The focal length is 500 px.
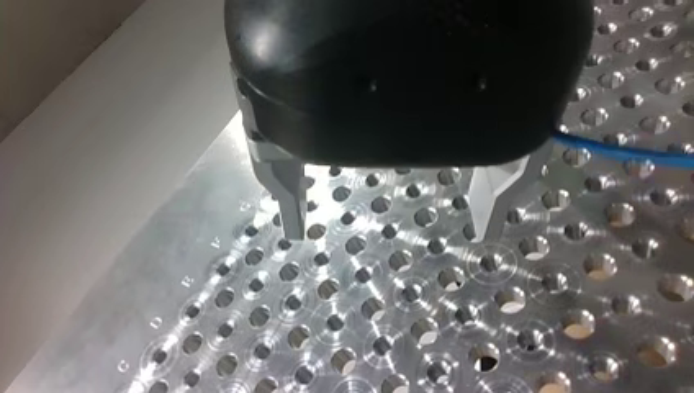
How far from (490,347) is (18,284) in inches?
63.25

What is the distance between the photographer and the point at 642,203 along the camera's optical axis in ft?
0.52

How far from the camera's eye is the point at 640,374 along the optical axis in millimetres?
132

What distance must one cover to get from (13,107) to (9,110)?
2.3 cm

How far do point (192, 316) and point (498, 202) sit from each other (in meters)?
0.13

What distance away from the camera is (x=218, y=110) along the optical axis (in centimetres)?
156.9

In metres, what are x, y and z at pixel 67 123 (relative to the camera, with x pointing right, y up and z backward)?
(-1.080, 0.336, -1.895)

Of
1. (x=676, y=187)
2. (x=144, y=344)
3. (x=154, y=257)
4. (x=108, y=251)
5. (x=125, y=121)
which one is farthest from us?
(x=125, y=121)

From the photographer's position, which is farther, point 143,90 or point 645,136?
point 143,90

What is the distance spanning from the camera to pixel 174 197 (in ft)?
0.81

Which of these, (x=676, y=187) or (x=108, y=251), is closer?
(x=676, y=187)

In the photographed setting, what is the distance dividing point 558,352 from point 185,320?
137mm

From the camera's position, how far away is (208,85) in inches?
66.25

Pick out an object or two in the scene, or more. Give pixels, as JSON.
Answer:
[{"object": "cable", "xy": [629, 153]}]

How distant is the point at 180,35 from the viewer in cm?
199.9

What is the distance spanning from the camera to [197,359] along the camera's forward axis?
0.606ft

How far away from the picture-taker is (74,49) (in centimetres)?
217.7

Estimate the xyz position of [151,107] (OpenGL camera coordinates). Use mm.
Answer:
(-700, 365, -1737)
